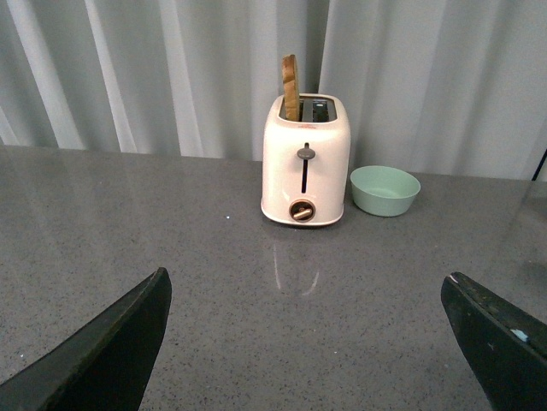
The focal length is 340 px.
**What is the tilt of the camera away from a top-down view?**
Around 59°

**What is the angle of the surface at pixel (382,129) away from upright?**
Around 4°

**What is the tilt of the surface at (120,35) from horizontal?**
Around 88°

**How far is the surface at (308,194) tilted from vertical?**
Around 2°

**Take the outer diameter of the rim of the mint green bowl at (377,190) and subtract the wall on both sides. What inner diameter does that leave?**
Around 12.4 cm

